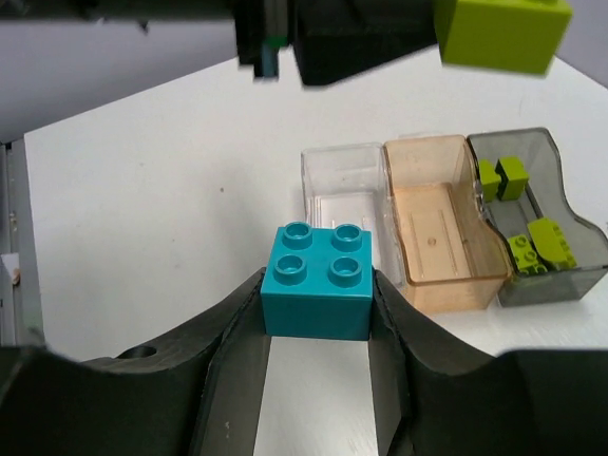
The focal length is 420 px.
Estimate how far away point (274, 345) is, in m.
0.362
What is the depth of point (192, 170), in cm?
49.8
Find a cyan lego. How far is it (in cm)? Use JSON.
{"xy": [318, 282], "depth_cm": 11.9}
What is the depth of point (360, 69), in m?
0.160
